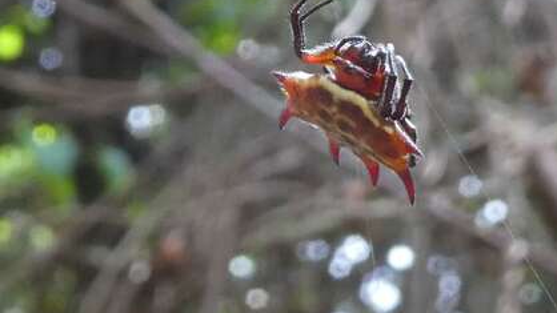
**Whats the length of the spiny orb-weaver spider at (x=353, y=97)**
13 mm

